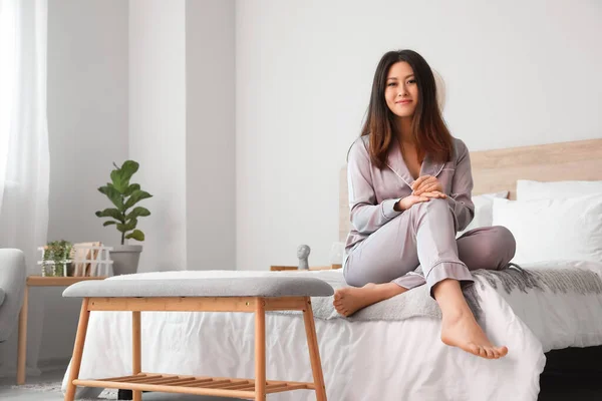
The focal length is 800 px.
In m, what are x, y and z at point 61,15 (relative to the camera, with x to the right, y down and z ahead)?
(-1.42, -1.10, 4.75)

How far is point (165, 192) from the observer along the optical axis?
4.88 metres

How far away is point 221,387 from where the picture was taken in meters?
2.05

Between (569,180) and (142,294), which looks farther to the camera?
(569,180)

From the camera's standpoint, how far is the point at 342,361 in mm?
2189

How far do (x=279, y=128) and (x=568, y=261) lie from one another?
2544 mm

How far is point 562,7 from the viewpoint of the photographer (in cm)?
369

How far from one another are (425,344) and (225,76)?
3373mm

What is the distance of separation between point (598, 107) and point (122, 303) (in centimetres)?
237

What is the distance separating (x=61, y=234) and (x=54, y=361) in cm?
73

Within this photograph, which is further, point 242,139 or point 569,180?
point 242,139

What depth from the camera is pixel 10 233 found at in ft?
13.9

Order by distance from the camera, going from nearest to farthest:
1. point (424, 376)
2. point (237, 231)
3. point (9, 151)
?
point (424, 376) → point (9, 151) → point (237, 231)

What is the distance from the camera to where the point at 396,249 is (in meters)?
2.15

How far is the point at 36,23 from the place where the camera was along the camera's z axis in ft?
14.6

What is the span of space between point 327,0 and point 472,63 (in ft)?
3.59

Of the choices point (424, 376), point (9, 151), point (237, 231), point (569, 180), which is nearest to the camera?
point (424, 376)

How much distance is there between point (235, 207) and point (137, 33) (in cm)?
127

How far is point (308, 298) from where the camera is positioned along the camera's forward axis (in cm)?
208

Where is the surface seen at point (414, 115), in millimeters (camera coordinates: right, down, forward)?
(337, -251, 2365)

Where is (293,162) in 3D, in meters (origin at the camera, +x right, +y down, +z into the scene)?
(-0.05, -0.23, 4.82)

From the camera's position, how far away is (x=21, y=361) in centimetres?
363

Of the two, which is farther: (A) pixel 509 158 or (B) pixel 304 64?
(B) pixel 304 64
